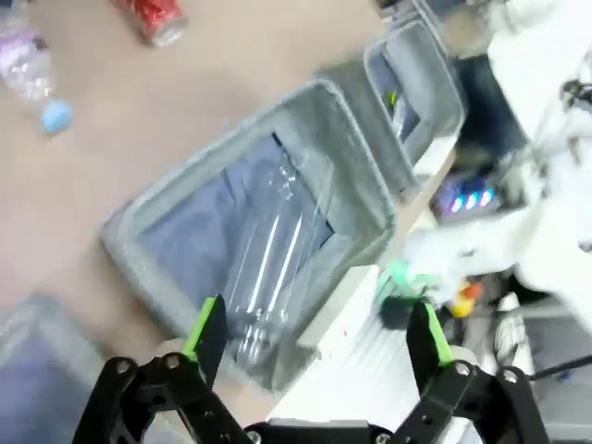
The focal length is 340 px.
Estimate the camera's range to the red can at (153, 16). -> 30.5 cm.
Camera distance of the surface at (442, 311)? -> 84.9 cm.
What distance separates the surface at (249, 214) from the camera? -> 39.4 cm.
What's farther from the viewpoint: the surface at (120, 386) or the surface at (458, 47)? -> The surface at (458, 47).
What's the camera depth reading for the surface at (148, 73)? -> 34.1 cm.
